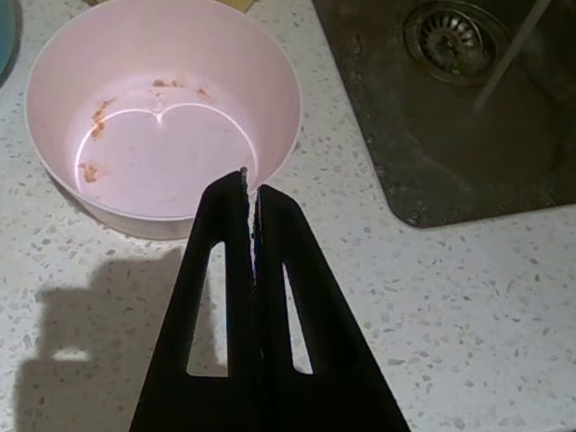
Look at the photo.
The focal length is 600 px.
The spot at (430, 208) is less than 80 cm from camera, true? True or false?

True.

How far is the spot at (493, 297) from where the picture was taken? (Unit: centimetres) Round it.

About 30 cm.

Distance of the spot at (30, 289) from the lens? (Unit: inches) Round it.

About 10 in.

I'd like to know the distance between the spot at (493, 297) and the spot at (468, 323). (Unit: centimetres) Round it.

About 2 cm.

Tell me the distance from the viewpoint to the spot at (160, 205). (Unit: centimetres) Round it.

About 29 cm.

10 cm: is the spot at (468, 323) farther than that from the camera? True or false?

True.

